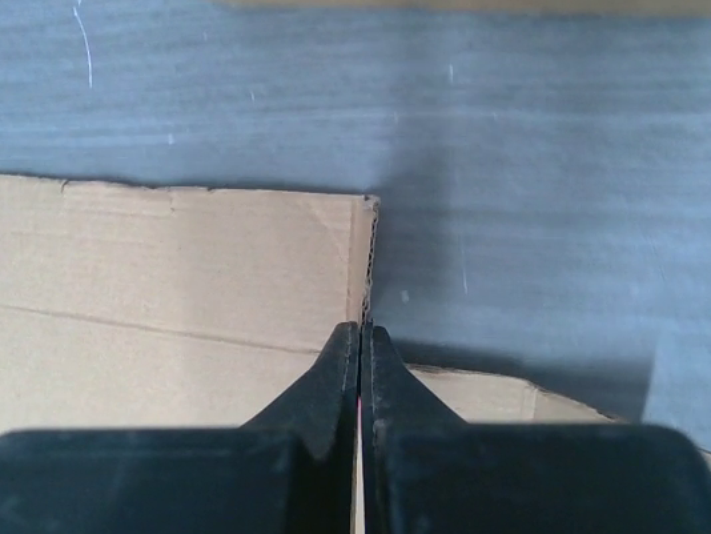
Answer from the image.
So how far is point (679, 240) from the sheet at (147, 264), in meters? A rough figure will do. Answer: 0.20 m
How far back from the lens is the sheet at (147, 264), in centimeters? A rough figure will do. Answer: 22 cm
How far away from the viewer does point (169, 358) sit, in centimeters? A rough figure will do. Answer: 22 cm
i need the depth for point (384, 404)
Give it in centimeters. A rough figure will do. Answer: 9 cm
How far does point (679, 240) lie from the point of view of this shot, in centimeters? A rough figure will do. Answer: 17 cm
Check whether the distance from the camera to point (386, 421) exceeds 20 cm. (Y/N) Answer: N
